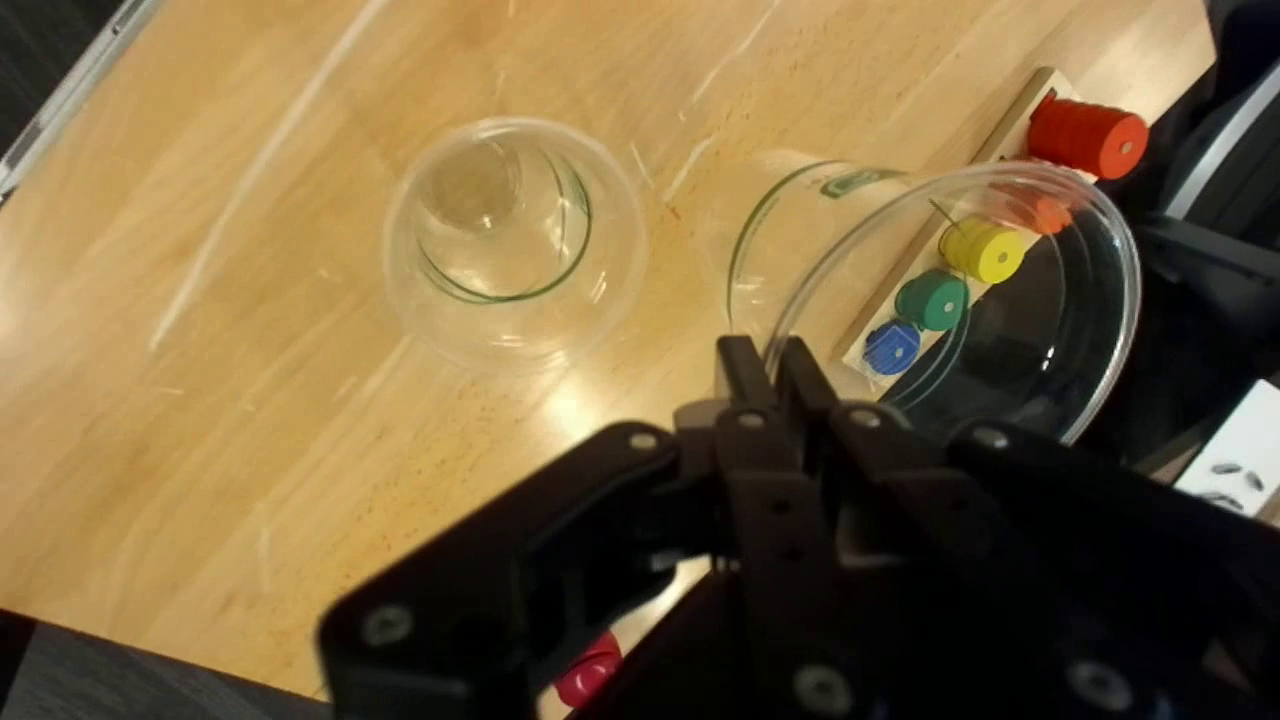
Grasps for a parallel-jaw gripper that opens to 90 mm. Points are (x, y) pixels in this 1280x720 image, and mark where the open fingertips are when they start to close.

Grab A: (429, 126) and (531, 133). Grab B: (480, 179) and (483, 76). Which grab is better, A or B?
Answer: B

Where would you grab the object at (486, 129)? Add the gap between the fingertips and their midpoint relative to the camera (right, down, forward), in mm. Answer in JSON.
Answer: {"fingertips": [[478, 94], [493, 159]], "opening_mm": 30, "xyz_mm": [-75, -105, 344]}

